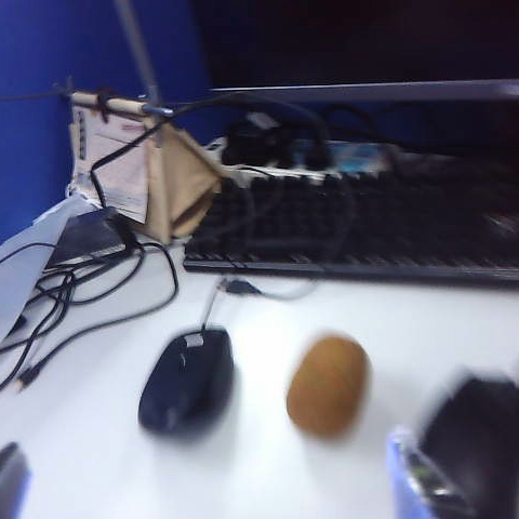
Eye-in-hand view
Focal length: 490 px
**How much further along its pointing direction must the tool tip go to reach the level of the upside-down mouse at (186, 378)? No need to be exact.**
0.19 meters.

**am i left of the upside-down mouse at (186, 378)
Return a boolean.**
False

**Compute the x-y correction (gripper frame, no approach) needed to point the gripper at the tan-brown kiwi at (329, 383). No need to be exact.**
Right by 0.05 meters / down by 0.15 meters.

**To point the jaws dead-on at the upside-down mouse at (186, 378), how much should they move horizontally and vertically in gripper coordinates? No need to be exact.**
Left by 0.04 meters / down by 0.18 meters.

